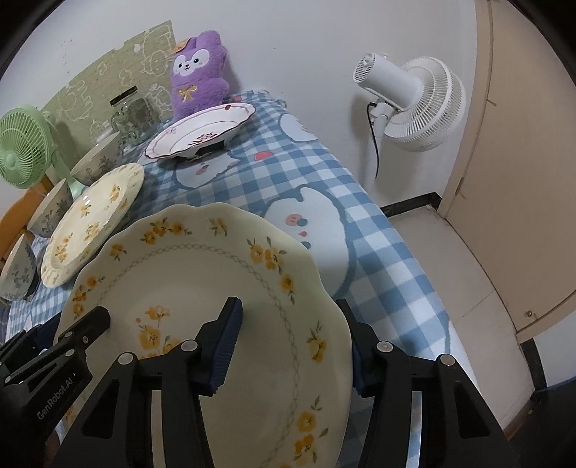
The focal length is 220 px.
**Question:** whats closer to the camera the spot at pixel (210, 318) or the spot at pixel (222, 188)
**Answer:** the spot at pixel (210, 318)

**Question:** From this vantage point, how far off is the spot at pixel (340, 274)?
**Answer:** 5.5 inches

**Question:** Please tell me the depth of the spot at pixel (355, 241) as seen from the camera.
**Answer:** 6.0 inches

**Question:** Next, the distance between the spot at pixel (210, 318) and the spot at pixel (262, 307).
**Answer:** 1.4 inches

